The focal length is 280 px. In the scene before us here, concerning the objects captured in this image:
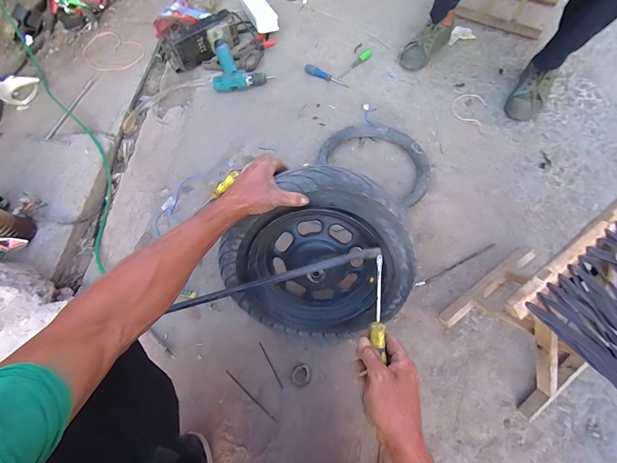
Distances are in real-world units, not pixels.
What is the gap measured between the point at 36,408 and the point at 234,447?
0.516 metres

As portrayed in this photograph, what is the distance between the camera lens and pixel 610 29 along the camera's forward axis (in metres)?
1.076

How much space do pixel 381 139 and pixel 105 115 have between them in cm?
95.5

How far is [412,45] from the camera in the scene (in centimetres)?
99.9

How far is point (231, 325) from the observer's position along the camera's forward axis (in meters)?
0.689

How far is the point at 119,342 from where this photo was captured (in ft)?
1.050

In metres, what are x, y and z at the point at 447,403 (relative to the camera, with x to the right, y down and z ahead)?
(0.306, 0.379, 0.611)

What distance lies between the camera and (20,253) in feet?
2.511

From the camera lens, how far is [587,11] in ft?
2.250

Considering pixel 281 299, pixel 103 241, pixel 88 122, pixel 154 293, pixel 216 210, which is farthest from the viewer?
pixel 88 122

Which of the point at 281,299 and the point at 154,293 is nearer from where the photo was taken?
the point at 154,293

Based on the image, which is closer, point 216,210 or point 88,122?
point 216,210

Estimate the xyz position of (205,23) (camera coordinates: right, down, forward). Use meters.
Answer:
(-0.376, -0.761, 1.013)

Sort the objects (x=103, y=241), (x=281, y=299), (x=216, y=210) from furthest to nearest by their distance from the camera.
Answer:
(x=103, y=241), (x=281, y=299), (x=216, y=210)

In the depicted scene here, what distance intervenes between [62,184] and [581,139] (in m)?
1.640

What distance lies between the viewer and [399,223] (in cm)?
47.4

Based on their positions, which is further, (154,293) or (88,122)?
(88,122)

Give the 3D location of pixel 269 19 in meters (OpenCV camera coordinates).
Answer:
(-0.156, -0.839, 1.093)

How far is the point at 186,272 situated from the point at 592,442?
870 mm

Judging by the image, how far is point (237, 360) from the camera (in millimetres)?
656

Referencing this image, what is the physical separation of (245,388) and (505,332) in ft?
2.053

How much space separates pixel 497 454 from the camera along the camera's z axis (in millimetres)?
575

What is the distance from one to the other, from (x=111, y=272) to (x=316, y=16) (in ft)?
4.373
